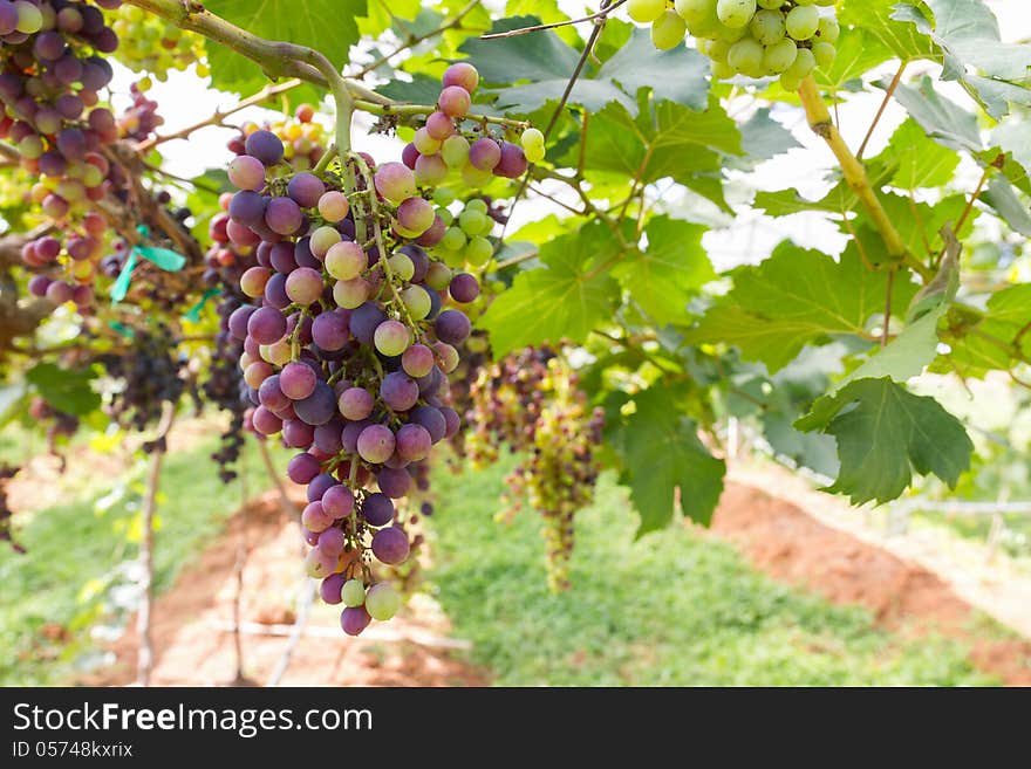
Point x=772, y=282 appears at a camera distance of 83.4 cm.
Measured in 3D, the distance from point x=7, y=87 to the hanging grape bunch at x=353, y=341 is 39.7 cm.
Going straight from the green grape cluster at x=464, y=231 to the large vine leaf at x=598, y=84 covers 17.3 cm.
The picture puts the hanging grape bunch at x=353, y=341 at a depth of 52.9 cm.
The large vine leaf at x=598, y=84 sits 69.7 cm from the camera.
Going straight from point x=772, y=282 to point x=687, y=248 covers 12.0 cm.
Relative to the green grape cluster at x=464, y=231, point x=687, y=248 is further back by 33.8 cm.
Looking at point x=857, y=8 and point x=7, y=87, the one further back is point x=7, y=87.
